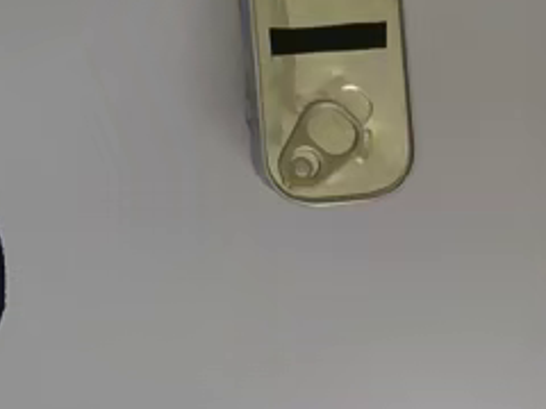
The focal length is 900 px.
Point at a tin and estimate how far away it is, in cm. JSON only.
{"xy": [331, 71], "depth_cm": 32.2}
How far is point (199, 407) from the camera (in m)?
0.348
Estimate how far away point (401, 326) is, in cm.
37.2
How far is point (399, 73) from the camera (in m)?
0.328
